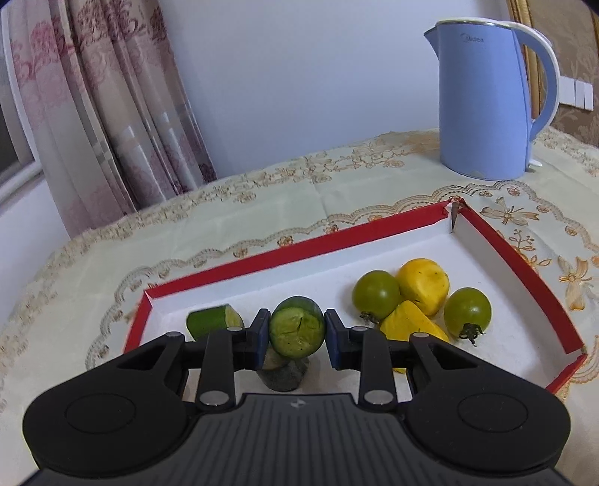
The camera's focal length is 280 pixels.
How far from the tray @ (517, 262) is the blue kettle @ (483, 108)?

23.5 centimetres

Estimate the distance between the camera and the tray @ (517, 262).

16.5 centimetres

Could you tell me how far apart the spot at (312, 200) and the lime wedge @ (210, 322) really are?

23.0 centimetres

what depth is the blue kettle @ (483, 108) at

27.4 centimetres

Which of the lime wedge @ (210, 322) and the spot at (137, 51) is the camera farther from?

the spot at (137, 51)

